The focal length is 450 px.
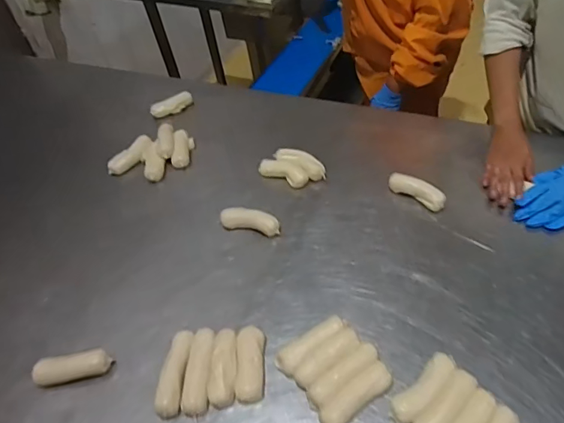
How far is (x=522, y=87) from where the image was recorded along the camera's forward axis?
0.941 m

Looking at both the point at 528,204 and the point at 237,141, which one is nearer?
the point at 528,204

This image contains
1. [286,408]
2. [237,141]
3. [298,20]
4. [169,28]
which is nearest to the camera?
[286,408]

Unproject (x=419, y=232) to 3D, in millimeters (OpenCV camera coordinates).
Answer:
(252, 36, 807)

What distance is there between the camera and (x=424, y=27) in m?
1.014

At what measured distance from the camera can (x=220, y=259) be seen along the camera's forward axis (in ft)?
2.747

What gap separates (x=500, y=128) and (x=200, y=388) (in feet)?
2.334

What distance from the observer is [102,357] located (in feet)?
2.367

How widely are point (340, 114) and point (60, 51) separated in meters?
1.740

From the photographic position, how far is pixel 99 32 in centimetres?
197.8

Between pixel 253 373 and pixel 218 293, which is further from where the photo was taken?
pixel 218 293

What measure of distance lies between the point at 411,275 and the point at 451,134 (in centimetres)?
44.4

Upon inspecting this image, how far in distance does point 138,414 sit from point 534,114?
0.945 meters

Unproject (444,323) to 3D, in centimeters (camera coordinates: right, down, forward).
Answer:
(25.4, 17.1, 69.9)

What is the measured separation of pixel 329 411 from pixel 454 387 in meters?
0.168

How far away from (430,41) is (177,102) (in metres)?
0.632

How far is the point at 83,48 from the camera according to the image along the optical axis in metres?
2.035

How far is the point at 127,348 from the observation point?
73.4cm

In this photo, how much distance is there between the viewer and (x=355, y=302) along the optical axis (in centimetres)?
75.3

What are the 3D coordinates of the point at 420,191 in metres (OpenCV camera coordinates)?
(0.261, -0.039, 0.827)

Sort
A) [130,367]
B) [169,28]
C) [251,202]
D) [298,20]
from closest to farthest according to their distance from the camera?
1. [130,367]
2. [251,202]
3. [298,20]
4. [169,28]

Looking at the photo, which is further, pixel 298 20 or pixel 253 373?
pixel 298 20

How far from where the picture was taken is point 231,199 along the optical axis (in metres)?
0.945
